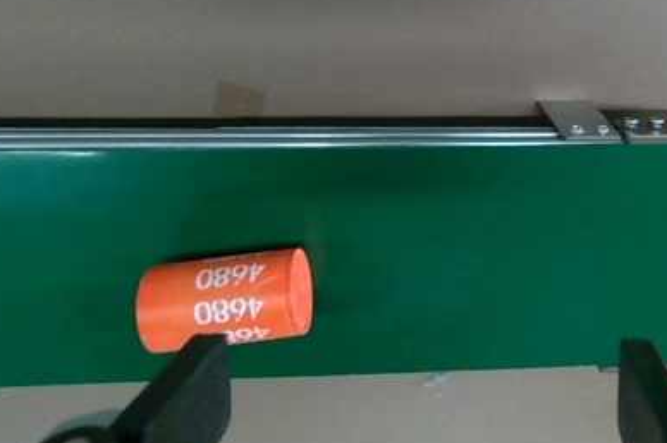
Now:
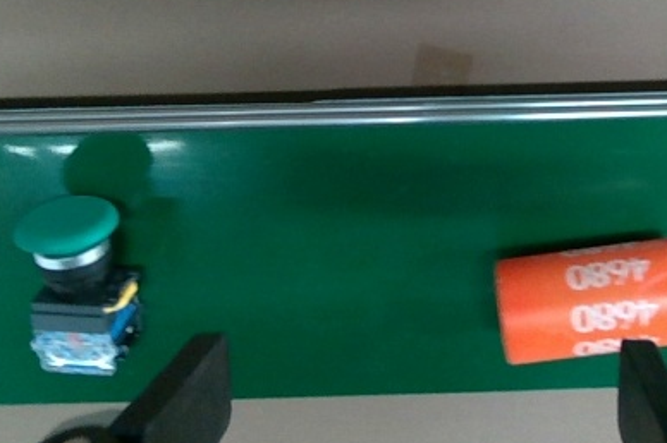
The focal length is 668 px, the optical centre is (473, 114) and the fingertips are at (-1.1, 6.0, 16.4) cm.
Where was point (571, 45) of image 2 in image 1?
[345, 86]
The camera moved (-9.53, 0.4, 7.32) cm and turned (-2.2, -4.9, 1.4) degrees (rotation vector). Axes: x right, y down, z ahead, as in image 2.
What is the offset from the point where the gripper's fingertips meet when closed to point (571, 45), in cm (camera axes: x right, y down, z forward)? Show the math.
Match in image 1: (345, 86)
Lens distortion: small
Without the rotation = (345, 86) rotated by (2.2, 4.9, -1.4) degrees = (402, 63)
Parallax in x = 402 - 571 = -169 px
Pixels from centre = 402 - 473 = -71 px
Depth = (focal length * move right - pixels from centre * move ahead) / parallax = (668 * (-9.53) - (-71) * 7.32) / (-169) = (-6366.04 - (-519.72)) / (-169) = -5846.32 / (-169) = 34.6 cm
Right of the camera = (x - centre x) * depth / focal length = (571 - 473) * 34.6 / 668 = 5.1 cm
Down from the camera = (y - centre y) * depth / focal length = (45 - 114) * 34.6 / 668 = -3.6 cm
From the fingertips = (right, down, depth) - fingertips = (5.1, -3.6, 34.6) - (-1.1, 6.0, 16.4) = (6.2, -9.6, 18.2) cm
Is that point where the fingertips would close? no
